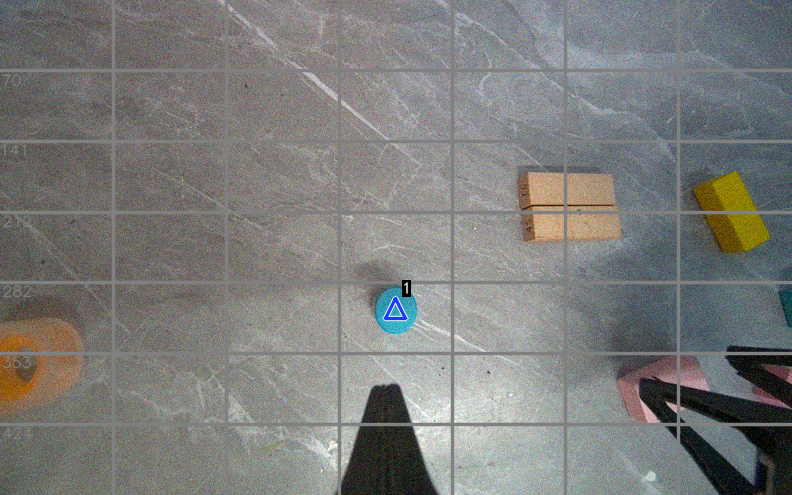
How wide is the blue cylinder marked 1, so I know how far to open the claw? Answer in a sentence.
I'd put it at 2.9 centimetres.
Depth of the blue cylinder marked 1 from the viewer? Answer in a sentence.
It's about 18.2 centimetres away.
